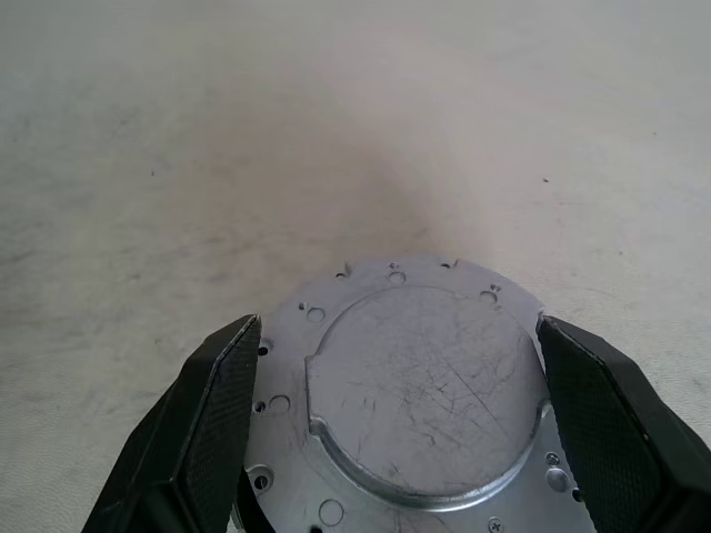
Of the lid near (418, 382) and the spot at (98, 374), which one is farther from the camera? Reply in plain English. -> The spot at (98, 374) is the farther one.
Tell me how far into the scene the spot at (562, 514) sits, measured from the camera. A rough figure will do. Reply in plain English. -> Maybe 8 centimeters.
The spot at (643, 464) — depth? A rough figure will do. Reply in plain English. -> It's 6 centimeters away.
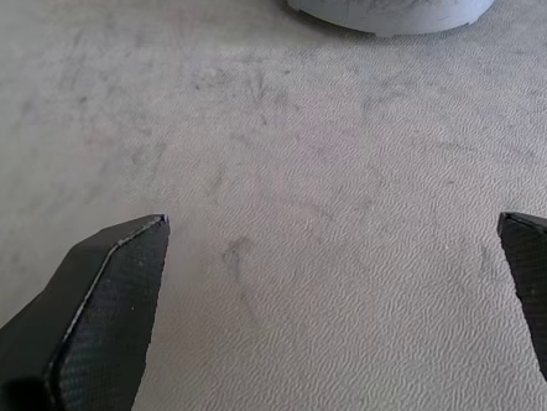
Of the spot at (227, 79) and the spot at (90, 301), which one is farther from the camera? Reply in plain English. -> The spot at (227, 79) is the farther one.
Tell me how far into the scene the spot at (282, 58) sits, measured from the camera. A rough figure will do. Reply in plain English. -> Maybe 17 centimeters.
The spot at (90, 58) — depth? A rough figure will do. Reply in plain English. -> It's 16 centimeters away.
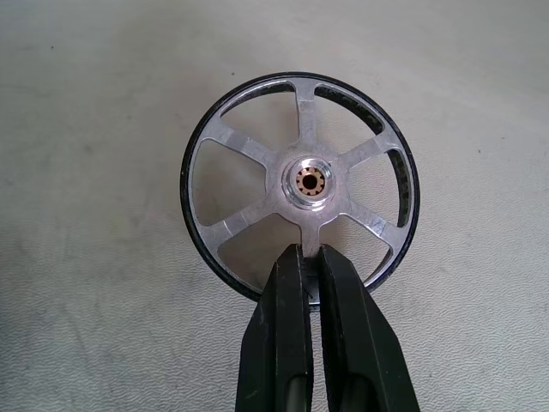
Of the spot at (343, 364) and the spot at (181, 352), which one is farther from the camera? Reply in plain English. -> The spot at (181, 352) is the farther one.
Tell me how far into the scene the spot at (165, 354) sits, measured from the camera. A rough figure will do. Reply in plain English. -> Maybe 11 centimeters.
The rotor near (300, 184) — depth? A rough figure will do. Reply in plain English. -> It's 10 centimeters away.
